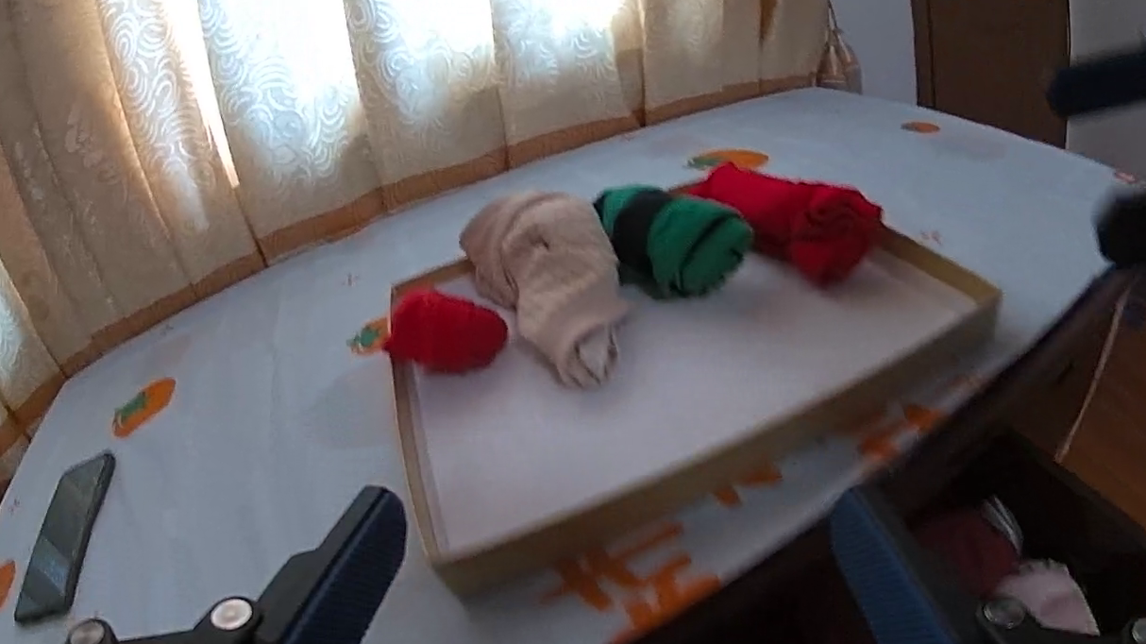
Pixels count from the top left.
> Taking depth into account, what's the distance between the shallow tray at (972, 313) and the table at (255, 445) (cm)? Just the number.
39.4
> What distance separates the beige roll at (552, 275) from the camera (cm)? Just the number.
29.7
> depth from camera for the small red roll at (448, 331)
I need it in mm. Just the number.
296
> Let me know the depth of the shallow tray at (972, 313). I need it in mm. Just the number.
234
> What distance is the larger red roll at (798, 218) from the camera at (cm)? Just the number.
31.8
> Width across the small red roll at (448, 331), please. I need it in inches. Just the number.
1.6
